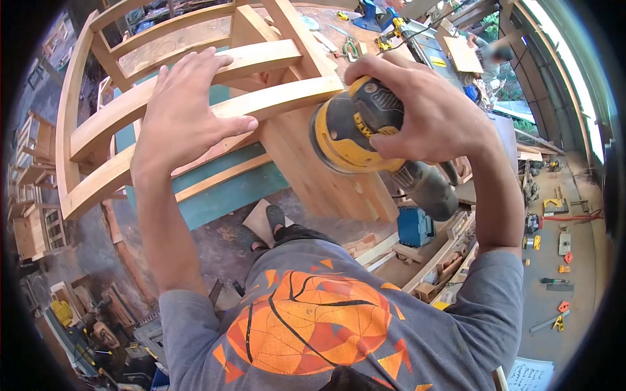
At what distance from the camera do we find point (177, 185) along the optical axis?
541 mm

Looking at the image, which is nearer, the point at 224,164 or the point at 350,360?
the point at 350,360

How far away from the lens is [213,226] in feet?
4.445

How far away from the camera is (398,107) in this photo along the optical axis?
0.160m

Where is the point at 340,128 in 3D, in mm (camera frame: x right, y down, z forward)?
(32, -73, 224)

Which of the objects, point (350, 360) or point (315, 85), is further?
point (315, 85)

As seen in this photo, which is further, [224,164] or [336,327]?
[224,164]

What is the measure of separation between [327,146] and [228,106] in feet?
0.423

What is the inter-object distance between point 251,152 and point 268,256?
345mm

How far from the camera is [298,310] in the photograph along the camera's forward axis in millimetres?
226

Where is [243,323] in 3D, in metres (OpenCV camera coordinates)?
(-0.090, 0.170, 0.207)

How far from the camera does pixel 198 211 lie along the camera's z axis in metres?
0.563

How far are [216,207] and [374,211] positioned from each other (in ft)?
1.589

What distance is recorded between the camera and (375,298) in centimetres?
21.5

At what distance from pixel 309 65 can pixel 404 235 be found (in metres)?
2.006

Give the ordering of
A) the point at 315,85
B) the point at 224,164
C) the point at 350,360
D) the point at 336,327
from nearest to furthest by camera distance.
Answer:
the point at 350,360 < the point at 336,327 < the point at 315,85 < the point at 224,164

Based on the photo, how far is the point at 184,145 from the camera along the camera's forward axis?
0.464 feet

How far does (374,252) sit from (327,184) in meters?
1.679

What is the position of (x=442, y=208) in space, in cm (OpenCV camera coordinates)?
(20.1, 2.5, 26.4)

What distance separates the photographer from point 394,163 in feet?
0.844

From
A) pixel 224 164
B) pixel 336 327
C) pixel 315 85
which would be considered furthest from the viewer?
pixel 224 164

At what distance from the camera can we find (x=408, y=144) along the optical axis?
0.156 meters

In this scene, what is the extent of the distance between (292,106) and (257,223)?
1.145 metres
